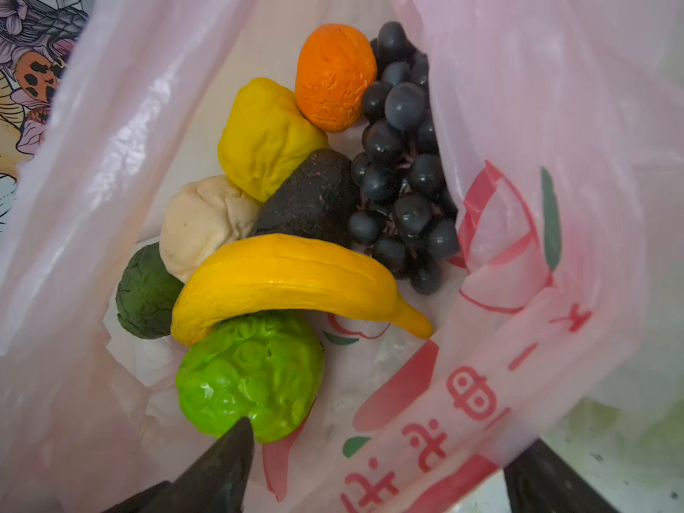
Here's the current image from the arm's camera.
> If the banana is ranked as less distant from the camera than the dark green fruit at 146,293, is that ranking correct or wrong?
correct
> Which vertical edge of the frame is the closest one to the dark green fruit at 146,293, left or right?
left
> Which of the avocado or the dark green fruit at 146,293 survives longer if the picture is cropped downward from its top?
the dark green fruit
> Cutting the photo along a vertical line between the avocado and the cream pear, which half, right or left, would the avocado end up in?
right
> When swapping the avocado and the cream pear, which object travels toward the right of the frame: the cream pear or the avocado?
the cream pear
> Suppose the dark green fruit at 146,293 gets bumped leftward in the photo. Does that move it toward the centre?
no
